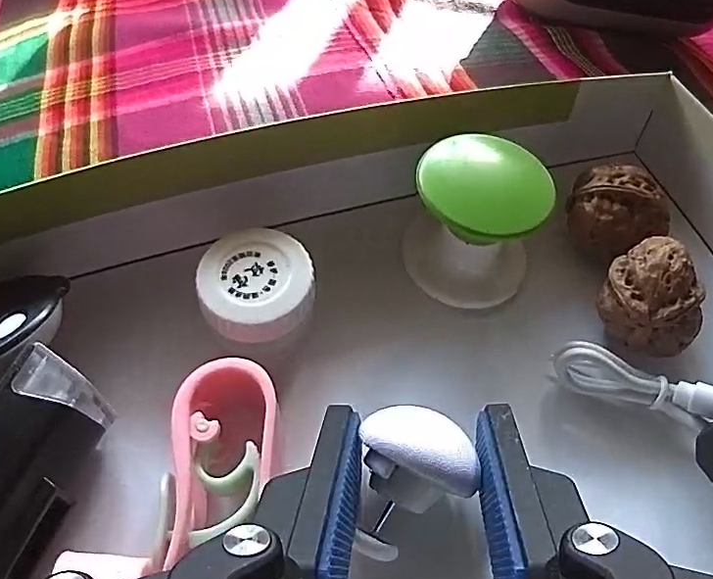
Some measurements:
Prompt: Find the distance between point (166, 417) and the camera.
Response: About 132 mm.

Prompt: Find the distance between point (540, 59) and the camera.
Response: About 229 mm.

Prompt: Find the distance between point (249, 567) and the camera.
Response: About 76 mm.

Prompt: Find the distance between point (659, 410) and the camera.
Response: About 135 mm.

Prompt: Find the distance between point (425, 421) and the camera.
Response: About 110 mm.

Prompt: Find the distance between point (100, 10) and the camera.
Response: About 239 mm.

